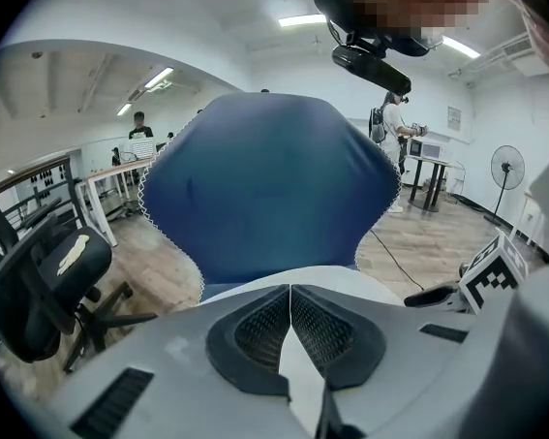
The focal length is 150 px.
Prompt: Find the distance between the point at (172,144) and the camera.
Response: Roughly 0.190 m.

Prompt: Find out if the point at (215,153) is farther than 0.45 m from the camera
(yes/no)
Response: No

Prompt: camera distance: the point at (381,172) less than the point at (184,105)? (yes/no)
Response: Yes

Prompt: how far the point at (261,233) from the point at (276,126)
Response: About 0.189 m apart.

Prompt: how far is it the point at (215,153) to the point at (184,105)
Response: About 5.125 m.

